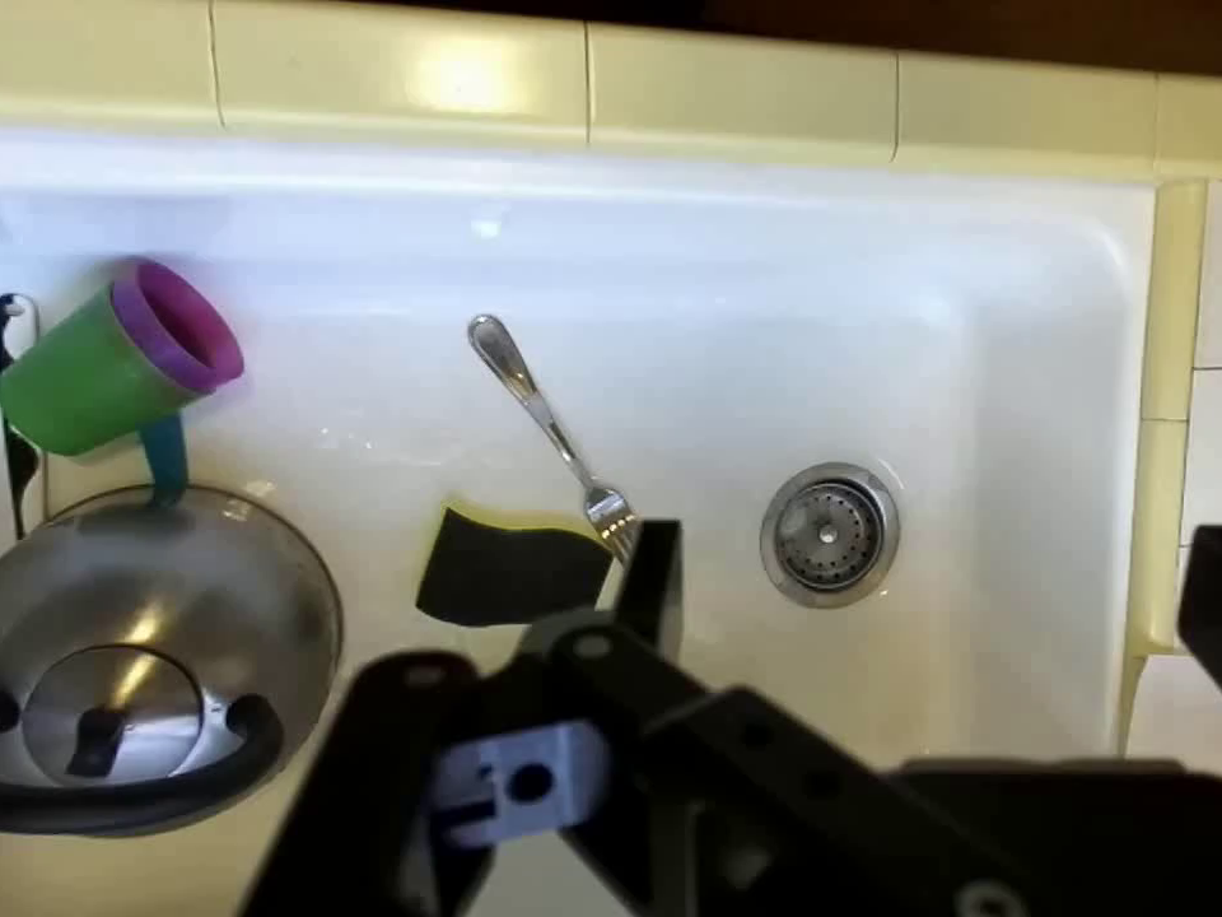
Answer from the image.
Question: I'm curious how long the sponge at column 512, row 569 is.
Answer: 11.6 centimetres

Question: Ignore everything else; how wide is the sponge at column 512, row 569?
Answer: 7.0 centimetres

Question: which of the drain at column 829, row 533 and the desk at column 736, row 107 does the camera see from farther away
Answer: the drain

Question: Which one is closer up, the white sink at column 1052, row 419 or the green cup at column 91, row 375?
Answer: the green cup

